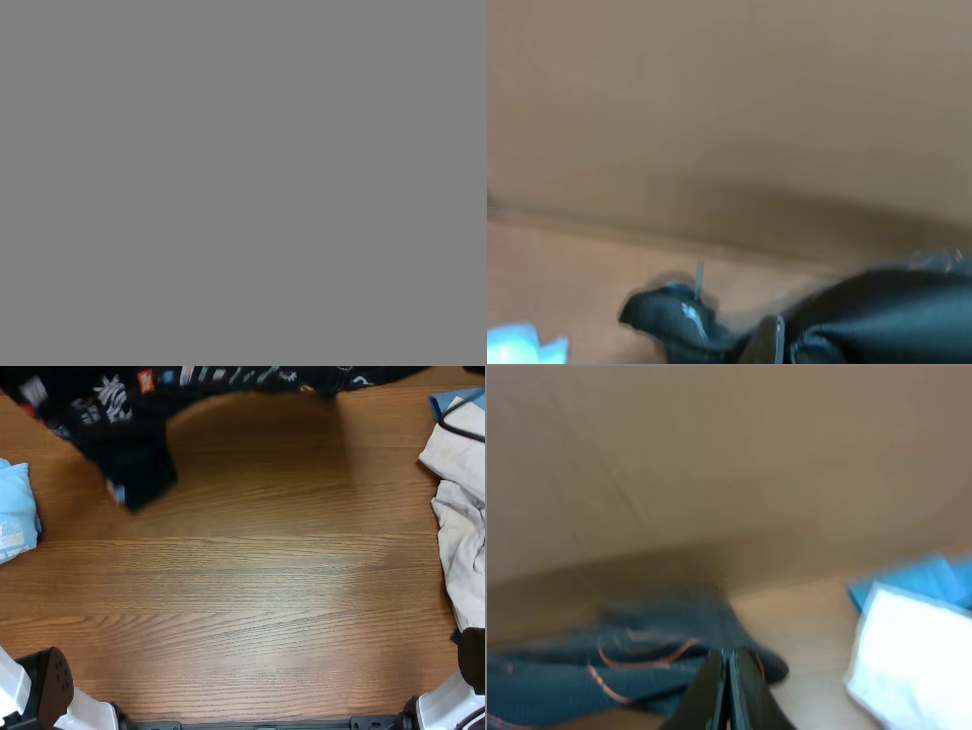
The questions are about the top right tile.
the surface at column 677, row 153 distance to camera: 559 mm
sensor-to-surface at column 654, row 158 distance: 575 mm
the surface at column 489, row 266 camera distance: 641 mm
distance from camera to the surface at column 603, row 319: 605 mm
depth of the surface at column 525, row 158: 621 mm
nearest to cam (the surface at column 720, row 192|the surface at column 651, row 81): the surface at column 651, row 81
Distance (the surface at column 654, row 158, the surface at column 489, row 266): 298 mm
